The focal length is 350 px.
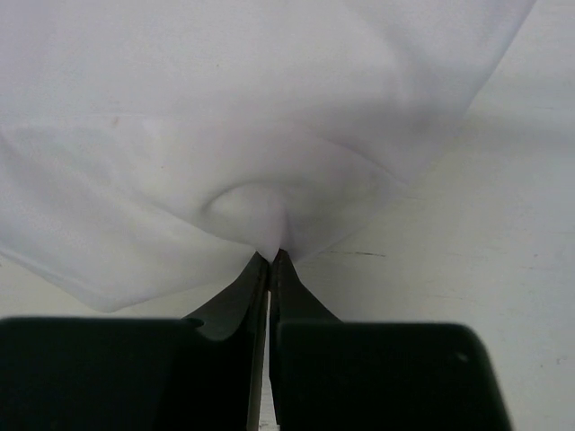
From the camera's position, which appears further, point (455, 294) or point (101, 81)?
point (455, 294)

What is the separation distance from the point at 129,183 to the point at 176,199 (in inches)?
0.78

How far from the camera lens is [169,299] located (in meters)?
0.16

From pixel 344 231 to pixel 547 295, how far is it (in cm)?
9.1

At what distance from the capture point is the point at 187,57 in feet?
0.40

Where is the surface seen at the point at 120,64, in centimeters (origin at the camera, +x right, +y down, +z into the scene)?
(-6.0, -5.6, 12.5)

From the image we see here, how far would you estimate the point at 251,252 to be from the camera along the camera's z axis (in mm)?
150

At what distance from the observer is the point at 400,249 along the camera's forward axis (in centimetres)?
14.4

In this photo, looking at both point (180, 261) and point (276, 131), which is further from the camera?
point (180, 261)

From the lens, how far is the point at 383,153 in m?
0.13

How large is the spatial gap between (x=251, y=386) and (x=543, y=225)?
129 millimetres

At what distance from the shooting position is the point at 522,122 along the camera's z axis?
0.398ft

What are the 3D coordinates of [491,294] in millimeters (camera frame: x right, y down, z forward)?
(87, 32, 149)

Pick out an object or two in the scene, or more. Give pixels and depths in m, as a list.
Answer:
- fabric (252, 215): 0.144 m

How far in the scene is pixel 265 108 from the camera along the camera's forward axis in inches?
5.04

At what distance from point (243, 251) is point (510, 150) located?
0.358 feet

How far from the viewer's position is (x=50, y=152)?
0.458ft

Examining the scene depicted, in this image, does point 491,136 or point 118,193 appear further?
point 118,193
